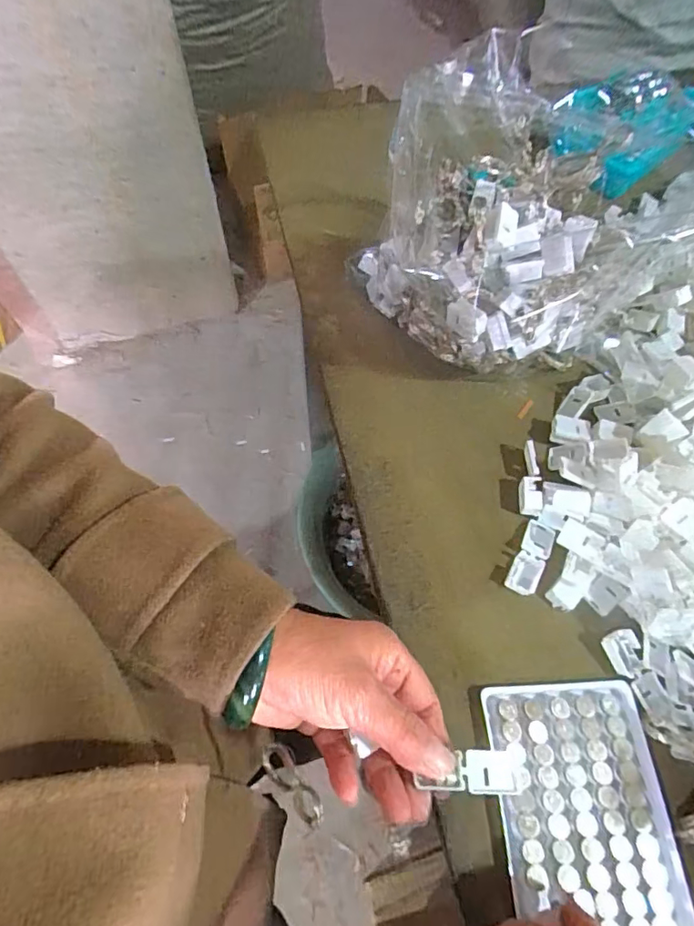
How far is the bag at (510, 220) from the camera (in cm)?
38.5
